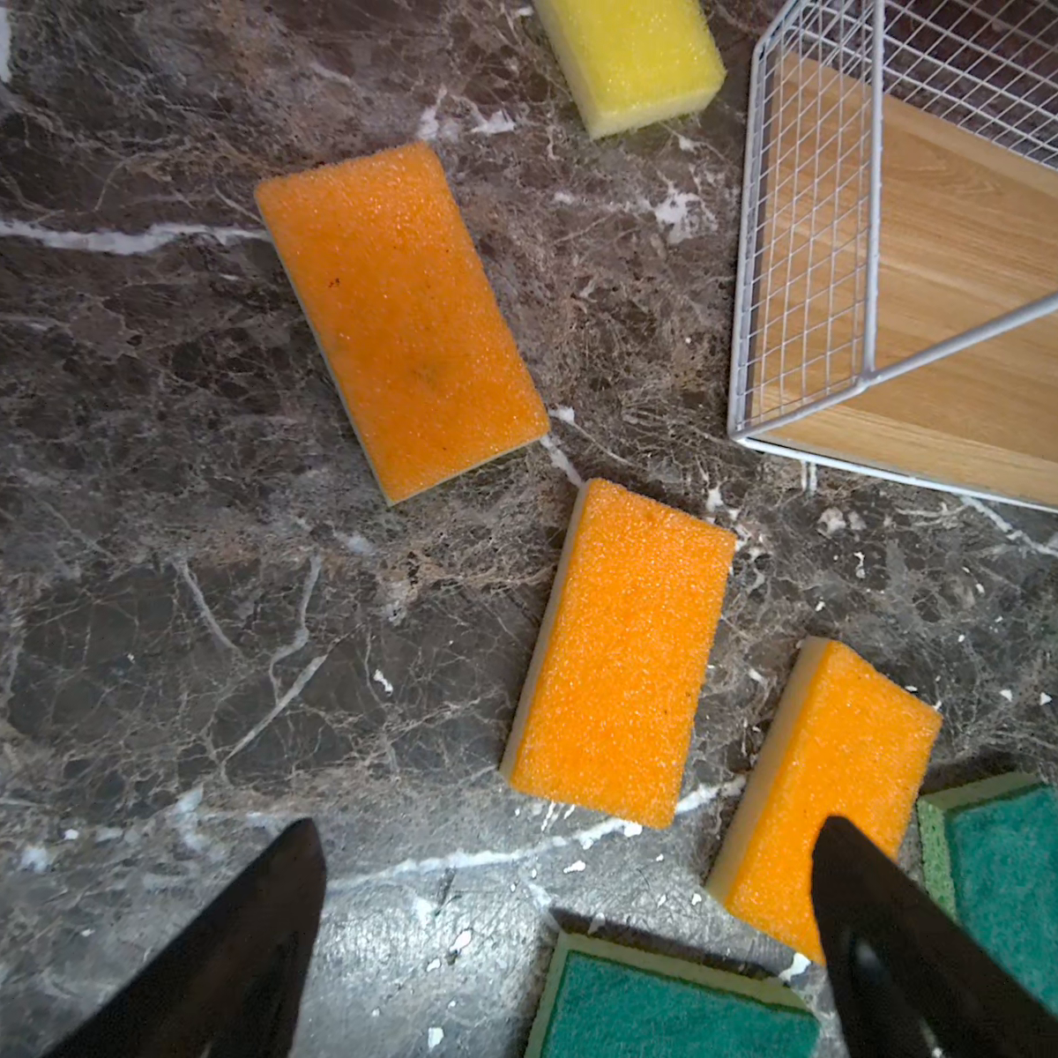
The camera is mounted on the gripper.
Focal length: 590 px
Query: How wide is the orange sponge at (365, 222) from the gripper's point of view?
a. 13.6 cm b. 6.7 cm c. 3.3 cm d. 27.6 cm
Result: b.
